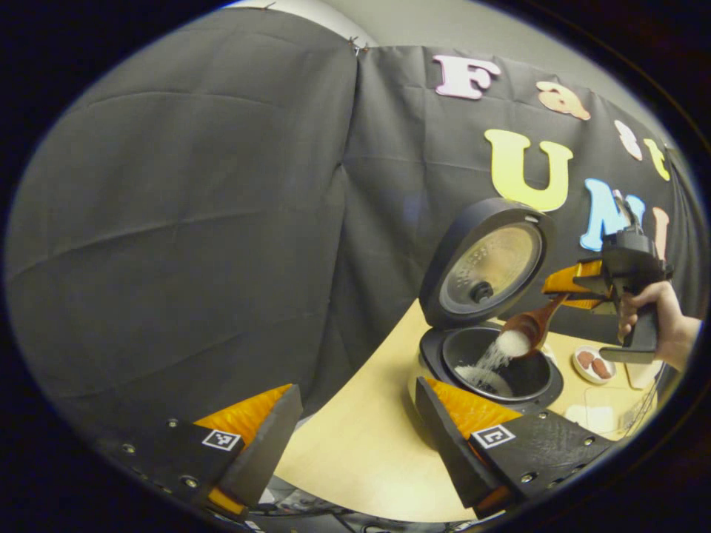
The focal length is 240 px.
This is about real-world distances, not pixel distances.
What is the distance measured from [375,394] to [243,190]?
676 mm

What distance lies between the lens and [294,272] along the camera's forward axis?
79.6cm

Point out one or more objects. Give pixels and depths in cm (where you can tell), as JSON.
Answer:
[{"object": "rice cooker", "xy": [433, 370], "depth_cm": 32.5}, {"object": "wooden spoon", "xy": [527, 329]}]

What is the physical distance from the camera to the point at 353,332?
1122mm

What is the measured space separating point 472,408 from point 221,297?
0.666m

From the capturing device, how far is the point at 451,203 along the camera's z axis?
808 mm

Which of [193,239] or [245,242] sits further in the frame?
[245,242]

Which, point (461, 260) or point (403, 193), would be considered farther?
point (403, 193)

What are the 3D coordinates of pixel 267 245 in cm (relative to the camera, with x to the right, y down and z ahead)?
(-26.9, -7.5, 68.8)

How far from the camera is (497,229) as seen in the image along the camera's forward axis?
29.1cm

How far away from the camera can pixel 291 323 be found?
0.827 m

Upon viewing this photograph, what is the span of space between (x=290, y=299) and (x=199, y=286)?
340 mm

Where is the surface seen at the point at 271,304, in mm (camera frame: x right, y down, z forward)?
(-279, 142, 740)

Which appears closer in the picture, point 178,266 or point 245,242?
point 178,266

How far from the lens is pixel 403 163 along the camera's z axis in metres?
0.826

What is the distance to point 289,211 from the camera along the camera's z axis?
2.383 feet

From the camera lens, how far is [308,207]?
30.88 inches

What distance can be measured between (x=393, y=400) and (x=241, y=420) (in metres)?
0.436
